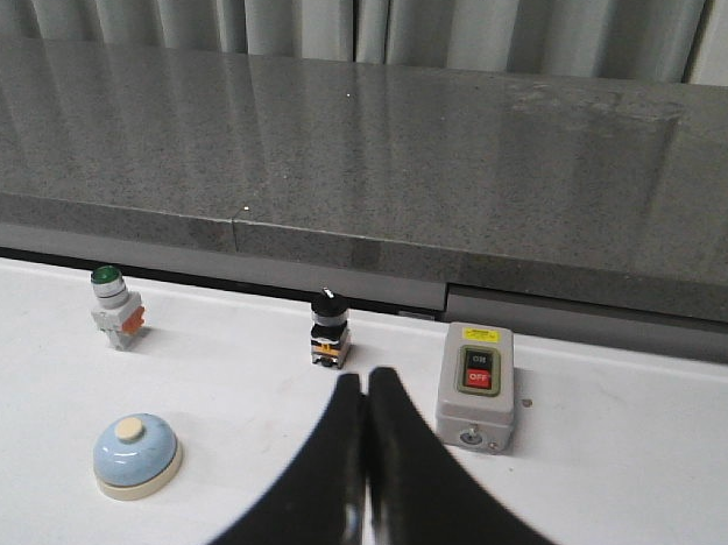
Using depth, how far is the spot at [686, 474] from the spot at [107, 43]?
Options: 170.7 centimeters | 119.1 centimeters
119.1 centimeters
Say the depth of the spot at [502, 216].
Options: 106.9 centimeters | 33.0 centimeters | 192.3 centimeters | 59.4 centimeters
59.4 centimeters
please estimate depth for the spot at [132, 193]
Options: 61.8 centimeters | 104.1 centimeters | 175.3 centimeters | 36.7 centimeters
61.8 centimeters
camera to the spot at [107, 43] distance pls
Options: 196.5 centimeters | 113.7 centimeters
113.7 centimeters
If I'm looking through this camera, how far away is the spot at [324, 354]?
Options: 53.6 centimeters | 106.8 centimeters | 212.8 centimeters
53.6 centimeters
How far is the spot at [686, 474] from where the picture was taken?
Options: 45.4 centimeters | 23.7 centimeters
45.4 centimeters
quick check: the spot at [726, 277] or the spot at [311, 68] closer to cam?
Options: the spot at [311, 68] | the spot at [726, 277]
the spot at [726, 277]
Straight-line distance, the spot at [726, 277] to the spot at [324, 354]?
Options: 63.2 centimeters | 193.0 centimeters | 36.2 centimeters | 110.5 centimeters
36.2 centimeters
